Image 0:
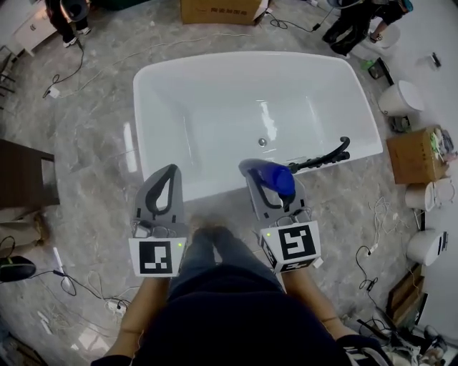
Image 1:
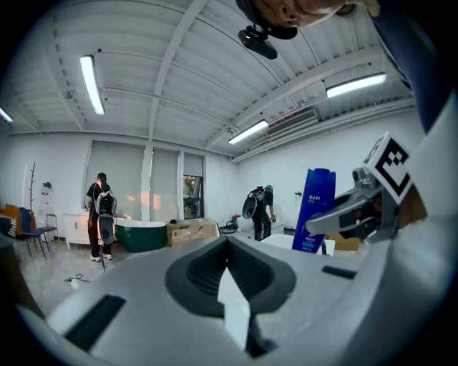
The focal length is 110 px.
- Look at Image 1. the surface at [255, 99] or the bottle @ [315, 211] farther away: surface at [255, 99]
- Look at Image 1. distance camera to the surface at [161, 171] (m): 2.79
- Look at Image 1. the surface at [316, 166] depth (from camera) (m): 2.30
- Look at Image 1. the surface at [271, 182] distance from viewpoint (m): 3.33
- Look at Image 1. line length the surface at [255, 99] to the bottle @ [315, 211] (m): 2.36
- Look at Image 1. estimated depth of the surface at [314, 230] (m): 0.12
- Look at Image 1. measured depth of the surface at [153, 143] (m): 2.60
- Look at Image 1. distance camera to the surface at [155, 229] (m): 1.87
